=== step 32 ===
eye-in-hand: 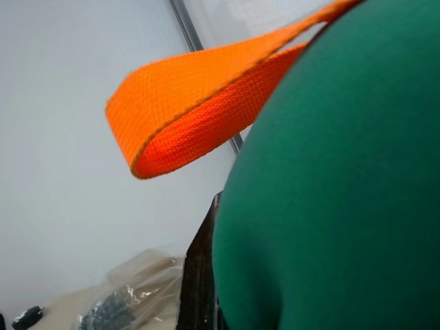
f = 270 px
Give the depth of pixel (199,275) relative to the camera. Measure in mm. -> approximately 66 millimetres
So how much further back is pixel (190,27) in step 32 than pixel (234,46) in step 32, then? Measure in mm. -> approximately 736 millimetres
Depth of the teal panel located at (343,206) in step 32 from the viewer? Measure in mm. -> approximately 53 millimetres
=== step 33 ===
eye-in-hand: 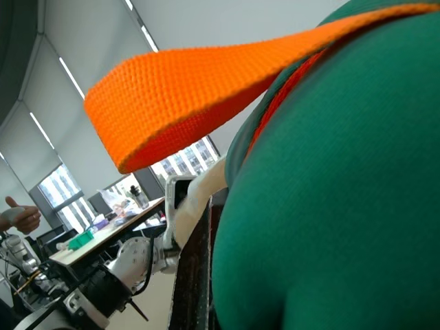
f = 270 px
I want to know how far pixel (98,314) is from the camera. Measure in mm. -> approximately 346 millimetres
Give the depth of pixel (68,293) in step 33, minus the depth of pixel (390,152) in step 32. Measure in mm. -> 302 millimetres
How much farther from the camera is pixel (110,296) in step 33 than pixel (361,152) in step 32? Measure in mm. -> 306 millimetres
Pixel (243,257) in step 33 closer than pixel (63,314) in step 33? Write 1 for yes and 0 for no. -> 1
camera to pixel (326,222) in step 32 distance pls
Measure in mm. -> approximately 53 millimetres
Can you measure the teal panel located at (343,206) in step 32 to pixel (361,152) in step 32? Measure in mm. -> approximately 11 millimetres
